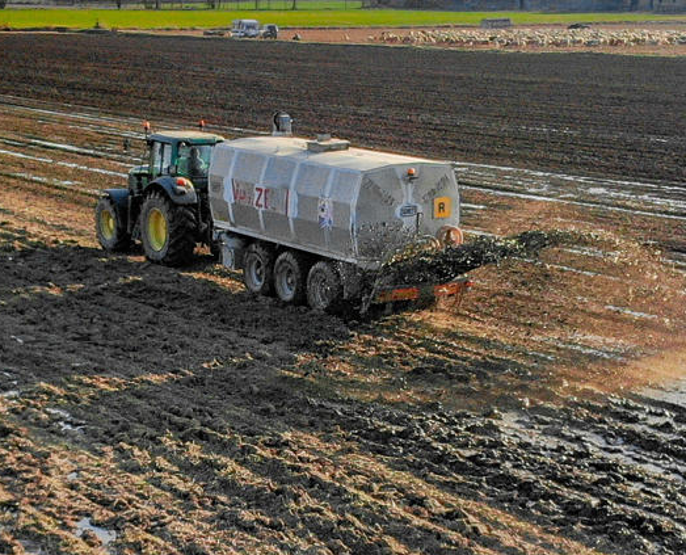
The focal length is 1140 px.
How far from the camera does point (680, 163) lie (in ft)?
90.6

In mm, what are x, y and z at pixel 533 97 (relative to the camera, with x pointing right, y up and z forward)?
(6914, 6534, 41458)

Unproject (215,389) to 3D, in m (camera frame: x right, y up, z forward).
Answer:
(-1.44, -1.26, 12.81)

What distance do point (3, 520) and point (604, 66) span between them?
5001 cm

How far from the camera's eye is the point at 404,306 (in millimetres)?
15485

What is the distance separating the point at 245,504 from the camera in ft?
32.5

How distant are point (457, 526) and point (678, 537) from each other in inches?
71.7

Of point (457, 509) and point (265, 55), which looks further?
point (265, 55)

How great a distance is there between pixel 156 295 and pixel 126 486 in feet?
21.5

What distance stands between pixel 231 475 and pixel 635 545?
3.61 m

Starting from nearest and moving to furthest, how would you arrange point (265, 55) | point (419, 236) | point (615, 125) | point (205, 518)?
point (205, 518) → point (419, 236) → point (615, 125) → point (265, 55)

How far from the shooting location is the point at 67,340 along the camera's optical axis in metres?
14.5

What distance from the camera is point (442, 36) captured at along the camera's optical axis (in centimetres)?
7905

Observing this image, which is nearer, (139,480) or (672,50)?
(139,480)

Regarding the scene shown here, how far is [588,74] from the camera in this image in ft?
168

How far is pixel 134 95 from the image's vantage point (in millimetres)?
43489

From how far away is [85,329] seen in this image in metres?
14.9

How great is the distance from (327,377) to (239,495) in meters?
3.35

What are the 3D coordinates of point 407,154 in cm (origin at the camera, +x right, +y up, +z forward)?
(165, 316, 2920)

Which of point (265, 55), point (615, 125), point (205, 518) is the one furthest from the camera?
point (265, 55)

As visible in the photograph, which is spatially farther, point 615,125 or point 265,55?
point 265,55

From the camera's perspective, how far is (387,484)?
10.3 meters

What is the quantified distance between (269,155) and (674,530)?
27.2ft
